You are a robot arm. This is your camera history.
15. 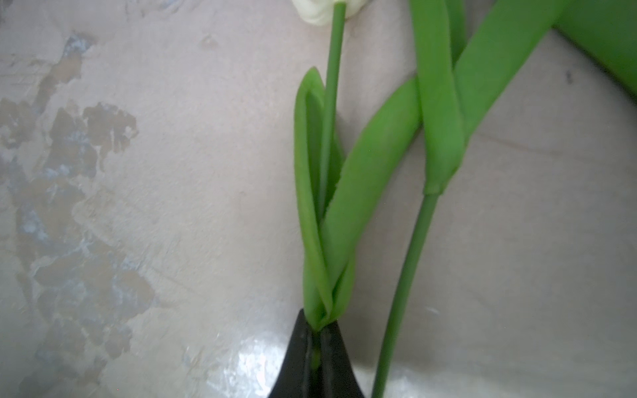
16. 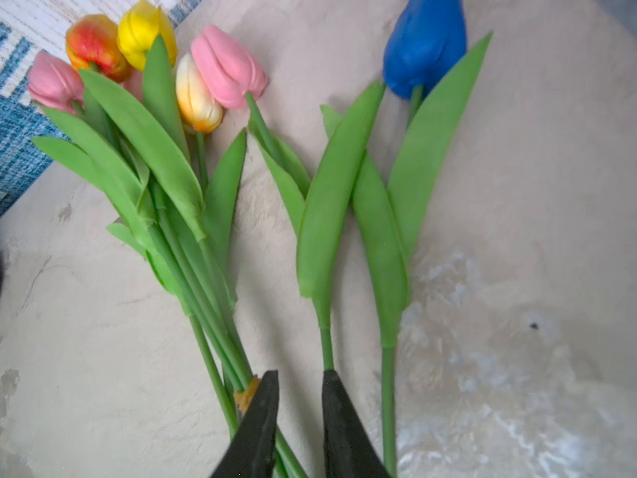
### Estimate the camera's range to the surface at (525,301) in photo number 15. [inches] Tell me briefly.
Around 3.4 inches.

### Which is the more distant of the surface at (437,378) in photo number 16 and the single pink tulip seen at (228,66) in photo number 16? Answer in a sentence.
The single pink tulip seen at (228,66) in photo number 16 is the farther one.

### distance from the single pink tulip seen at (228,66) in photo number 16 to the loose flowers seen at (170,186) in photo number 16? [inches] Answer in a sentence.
It's about 2.9 inches.

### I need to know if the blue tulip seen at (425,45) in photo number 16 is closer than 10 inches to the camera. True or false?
True.

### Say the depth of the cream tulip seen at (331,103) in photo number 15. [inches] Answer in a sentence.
It's roughly 3.4 inches from the lens.

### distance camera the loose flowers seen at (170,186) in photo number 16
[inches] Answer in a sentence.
It's roughly 5.3 inches from the lens.

